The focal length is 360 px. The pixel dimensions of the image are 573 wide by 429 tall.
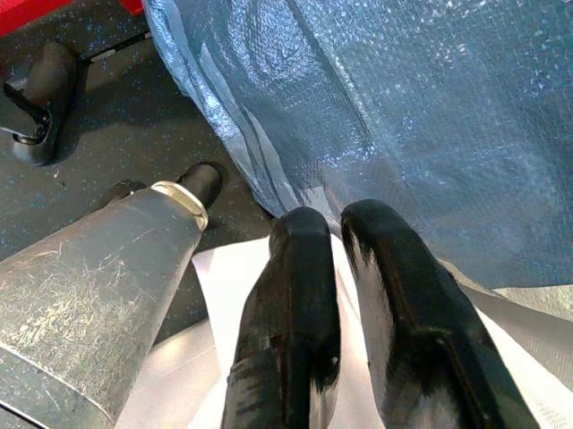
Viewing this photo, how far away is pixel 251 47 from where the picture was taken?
8.59 inches

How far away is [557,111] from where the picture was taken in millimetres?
125

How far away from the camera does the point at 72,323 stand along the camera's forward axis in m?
0.14

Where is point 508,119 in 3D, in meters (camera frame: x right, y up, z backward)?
(0.086, 0.036, -0.139)

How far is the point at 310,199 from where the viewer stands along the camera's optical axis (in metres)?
0.30

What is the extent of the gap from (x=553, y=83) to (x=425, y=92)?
0.04 metres

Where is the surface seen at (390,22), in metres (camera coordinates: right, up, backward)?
(0.042, 0.076, -0.144)

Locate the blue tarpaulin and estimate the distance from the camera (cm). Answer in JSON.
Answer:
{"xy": [402, 108], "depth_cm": 16.6}

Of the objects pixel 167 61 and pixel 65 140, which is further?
pixel 65 140

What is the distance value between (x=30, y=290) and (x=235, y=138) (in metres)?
0.26

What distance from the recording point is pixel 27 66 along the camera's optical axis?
57.6cm

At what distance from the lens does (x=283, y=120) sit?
24.4 centimetres

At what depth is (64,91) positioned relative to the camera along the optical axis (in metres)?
0.57

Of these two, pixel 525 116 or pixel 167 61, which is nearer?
pixel 525 116

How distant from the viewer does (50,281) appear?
5.82 inches

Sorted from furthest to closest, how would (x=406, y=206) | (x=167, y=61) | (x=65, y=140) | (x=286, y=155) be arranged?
(x=65, y=140)
(x=167, y=61)
(x=286, y=155)
(x=406, y=206)

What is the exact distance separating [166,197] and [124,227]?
11.2cm

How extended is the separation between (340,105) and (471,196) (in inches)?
3.12
